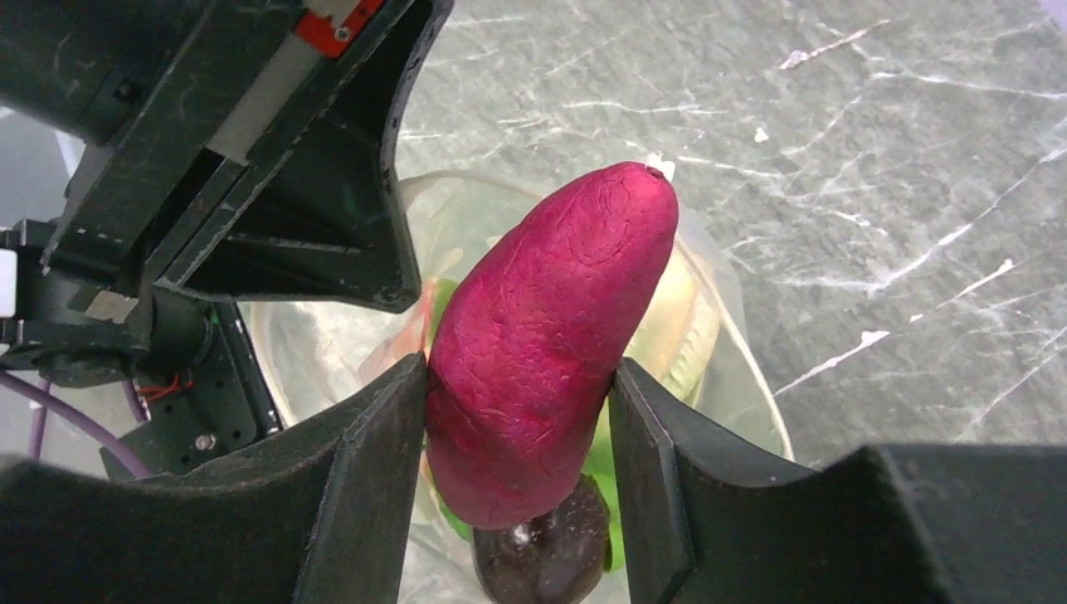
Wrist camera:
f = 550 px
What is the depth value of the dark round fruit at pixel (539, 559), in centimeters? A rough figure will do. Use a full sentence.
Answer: The depth of the dark round fruit at pixel (539, 559) is 21 cm.
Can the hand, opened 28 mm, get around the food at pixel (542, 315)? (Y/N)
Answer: N.
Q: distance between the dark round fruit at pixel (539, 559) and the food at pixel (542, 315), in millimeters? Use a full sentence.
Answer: As the crow flies, the dark round fruit at pixel (539, 559) to the food at pixel (542, 315) is 134 mm.
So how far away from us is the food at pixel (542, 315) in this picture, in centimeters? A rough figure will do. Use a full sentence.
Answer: Measured from the camera, the food at pixel (542, 315) is 12 cm away.
